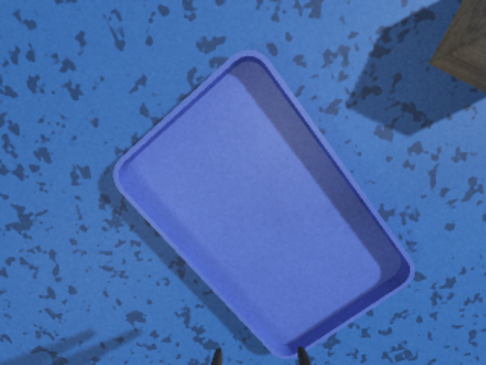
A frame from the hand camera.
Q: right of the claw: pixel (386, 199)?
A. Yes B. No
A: A. Yes
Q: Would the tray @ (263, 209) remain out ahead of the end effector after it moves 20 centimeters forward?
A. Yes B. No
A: B. No
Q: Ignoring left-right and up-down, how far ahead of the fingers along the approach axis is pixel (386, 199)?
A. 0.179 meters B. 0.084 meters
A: B. 0.084 meters
